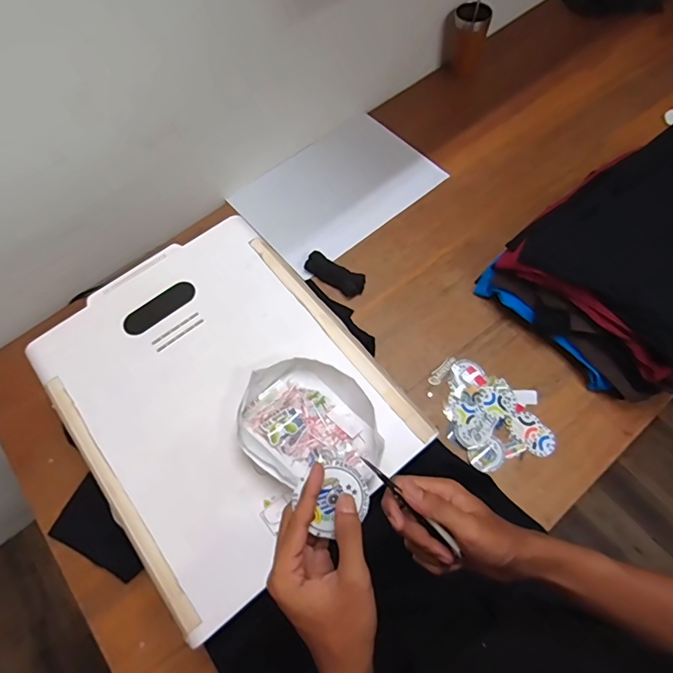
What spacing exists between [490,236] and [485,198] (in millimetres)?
83

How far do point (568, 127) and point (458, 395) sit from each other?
2.326 feet

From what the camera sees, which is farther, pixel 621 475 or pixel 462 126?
pixel 621 475

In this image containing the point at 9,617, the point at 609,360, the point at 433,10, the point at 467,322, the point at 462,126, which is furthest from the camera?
the point at 9,617

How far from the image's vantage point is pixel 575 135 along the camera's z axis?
41.88 inches

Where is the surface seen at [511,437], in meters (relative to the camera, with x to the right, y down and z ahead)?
(0.297, 0.172, 0.784)

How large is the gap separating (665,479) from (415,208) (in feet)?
4.166

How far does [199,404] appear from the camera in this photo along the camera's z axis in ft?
2.178

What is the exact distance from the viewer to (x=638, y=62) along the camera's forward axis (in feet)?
3.881

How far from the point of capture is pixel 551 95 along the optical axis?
3.633 ft

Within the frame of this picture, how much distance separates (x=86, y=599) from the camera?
0.702m

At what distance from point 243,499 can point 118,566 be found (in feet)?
0.939

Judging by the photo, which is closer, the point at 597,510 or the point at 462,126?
the point at 462,126

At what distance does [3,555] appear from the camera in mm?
1466

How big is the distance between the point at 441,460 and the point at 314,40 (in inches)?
37.25

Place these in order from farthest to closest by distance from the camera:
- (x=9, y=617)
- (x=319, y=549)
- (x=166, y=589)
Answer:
(x=9, y=617) → (x=166, y=589) → (x=319, y=549)

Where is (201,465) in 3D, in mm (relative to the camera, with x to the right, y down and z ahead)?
(-183, 176, 627)

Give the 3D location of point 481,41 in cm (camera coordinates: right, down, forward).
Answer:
(34.4, -70.1, 109.7)

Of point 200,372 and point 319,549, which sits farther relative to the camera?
point 200,372

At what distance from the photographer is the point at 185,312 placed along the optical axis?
72.5 cm

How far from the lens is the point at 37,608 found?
55.66 inches

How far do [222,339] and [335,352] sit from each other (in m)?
0.173

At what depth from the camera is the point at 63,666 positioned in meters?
1.347
